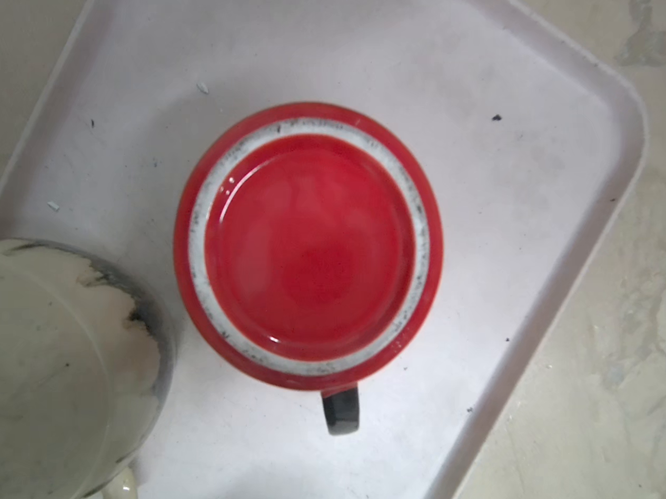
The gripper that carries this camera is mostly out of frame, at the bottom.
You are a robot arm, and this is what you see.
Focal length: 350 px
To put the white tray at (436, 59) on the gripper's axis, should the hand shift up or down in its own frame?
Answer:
up
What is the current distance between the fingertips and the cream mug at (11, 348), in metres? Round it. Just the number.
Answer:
0.10
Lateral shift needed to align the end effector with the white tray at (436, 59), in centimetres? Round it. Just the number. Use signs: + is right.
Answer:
6
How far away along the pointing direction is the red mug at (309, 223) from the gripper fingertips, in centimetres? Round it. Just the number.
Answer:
4
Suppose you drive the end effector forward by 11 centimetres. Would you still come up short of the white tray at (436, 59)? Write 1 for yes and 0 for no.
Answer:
1
